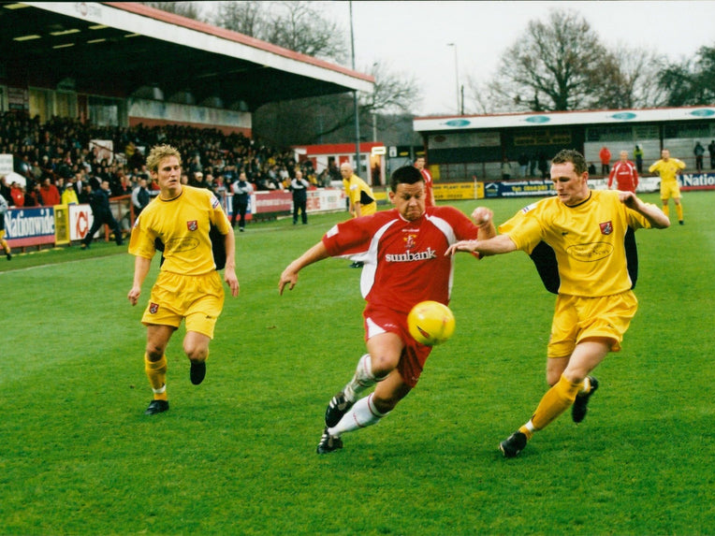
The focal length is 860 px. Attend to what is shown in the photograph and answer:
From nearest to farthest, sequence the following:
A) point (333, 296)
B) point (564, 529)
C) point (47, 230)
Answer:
point (564, 529), point (333, 296), point (47, 230)

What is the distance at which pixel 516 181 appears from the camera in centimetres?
4798

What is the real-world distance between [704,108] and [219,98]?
29.2 m

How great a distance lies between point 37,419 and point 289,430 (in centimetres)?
238

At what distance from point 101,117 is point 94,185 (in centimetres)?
1620

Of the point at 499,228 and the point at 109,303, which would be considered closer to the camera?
the point at 499,228

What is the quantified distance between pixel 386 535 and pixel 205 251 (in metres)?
3.49

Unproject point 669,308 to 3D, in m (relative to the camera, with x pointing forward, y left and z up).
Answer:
(11.58, -4.18, -0.54)

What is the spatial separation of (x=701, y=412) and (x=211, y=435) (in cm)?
389

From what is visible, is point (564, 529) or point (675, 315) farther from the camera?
point (675, 315)

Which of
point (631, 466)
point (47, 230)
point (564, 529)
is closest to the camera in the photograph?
point (564, 529)

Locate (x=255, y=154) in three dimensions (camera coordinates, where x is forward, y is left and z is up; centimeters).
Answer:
(4717, 559, 618)

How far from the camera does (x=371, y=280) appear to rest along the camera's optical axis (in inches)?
245

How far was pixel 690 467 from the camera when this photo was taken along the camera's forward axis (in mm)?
5655

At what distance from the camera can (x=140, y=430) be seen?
282 inches

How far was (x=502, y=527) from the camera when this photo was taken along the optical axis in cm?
483

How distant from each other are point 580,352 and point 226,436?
9.27 ft

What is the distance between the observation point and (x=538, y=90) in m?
72.1

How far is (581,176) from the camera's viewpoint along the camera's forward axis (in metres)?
5.99

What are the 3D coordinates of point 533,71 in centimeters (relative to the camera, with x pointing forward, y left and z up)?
(7178, -1465, 1632)

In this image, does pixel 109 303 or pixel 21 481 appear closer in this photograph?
pixel 21 481

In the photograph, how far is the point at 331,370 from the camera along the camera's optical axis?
8891mm

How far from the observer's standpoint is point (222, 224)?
24.7ft
